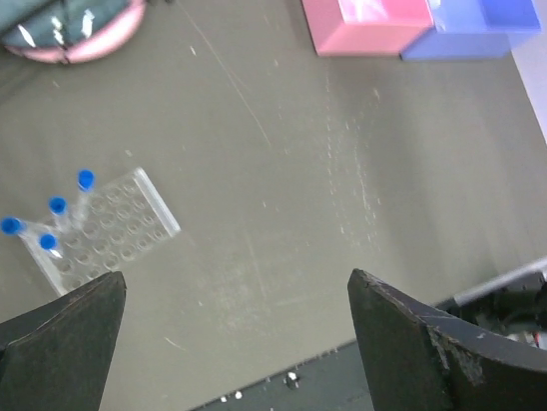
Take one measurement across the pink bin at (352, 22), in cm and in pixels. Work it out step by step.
True size ≈ 16.7 cm
Edge pixels: (308, 23), (432, 23)
Size in the image = 432 − 308 = 124 px
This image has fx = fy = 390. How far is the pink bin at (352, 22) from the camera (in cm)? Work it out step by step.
Depth = focal length × true size ÷ size in the image = 390 × 16.7 ÷ 124 = 52.5 cm
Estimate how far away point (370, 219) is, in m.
0.524
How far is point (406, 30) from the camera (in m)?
0.528
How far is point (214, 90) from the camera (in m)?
0.485
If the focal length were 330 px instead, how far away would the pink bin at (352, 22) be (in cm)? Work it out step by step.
Depth = focal length × true size ÷ size in the image = 330 × 16.7 ÷ 124 = 44.4 cm
